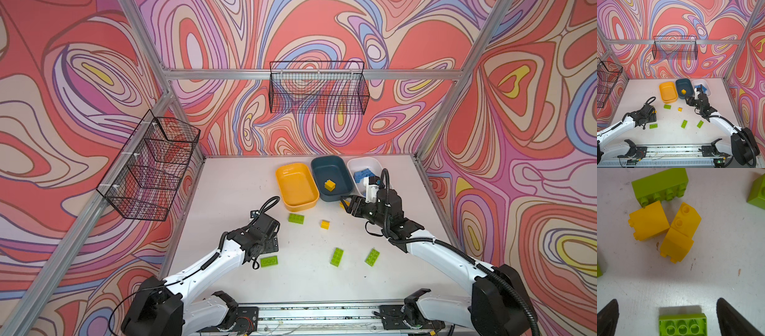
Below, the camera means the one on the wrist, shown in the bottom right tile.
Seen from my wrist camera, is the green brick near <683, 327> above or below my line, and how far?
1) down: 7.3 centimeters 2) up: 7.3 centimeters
1)
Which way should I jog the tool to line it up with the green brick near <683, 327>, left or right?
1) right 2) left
1)
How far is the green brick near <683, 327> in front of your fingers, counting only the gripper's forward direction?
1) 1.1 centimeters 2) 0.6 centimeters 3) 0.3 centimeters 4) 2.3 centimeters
4)
